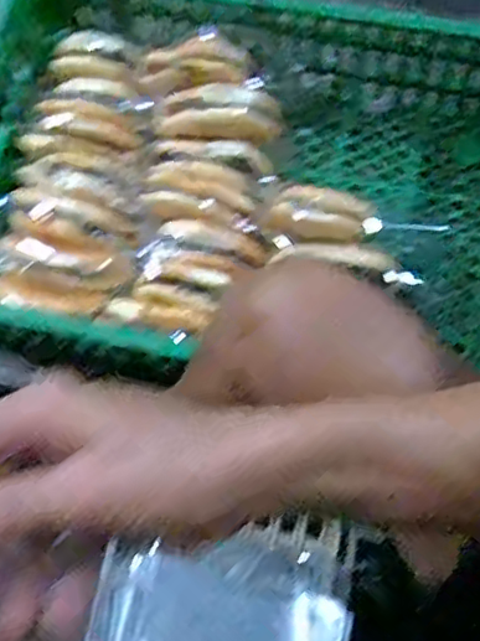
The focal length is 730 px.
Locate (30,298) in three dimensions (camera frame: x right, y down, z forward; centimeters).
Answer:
(-23.4, -2.2, 84.6)

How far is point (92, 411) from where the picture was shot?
0.294m

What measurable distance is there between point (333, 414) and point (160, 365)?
425mm

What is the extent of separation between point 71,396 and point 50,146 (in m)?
0.624

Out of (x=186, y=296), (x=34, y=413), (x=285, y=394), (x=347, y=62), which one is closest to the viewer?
(x=34, y=413)

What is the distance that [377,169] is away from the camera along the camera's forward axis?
922 mm

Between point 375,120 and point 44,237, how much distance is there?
1.340 feet

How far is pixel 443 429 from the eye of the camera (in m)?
0.303

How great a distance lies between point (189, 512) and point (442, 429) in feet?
0.365

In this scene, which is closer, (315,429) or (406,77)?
(315,429)

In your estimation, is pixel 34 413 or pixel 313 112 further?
pixel 313 112

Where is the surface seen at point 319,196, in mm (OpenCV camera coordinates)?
(85, -130, 812)

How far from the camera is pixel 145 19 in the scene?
905mm

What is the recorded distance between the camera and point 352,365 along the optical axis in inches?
15.72

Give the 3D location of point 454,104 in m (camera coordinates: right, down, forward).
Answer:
(0.244, -0.241, 0.869)

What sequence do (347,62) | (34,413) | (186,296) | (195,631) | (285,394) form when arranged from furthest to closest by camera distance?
(347,62), (186,296), (195,631), (285,394), (34,413)

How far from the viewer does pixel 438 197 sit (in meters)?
0.914

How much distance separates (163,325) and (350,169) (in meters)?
0.319

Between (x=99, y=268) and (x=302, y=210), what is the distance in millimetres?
232

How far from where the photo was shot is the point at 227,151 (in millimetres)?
877

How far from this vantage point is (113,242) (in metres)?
0.845

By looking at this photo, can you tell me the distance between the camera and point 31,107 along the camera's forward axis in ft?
3.027

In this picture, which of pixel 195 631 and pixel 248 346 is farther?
pixel 195 631
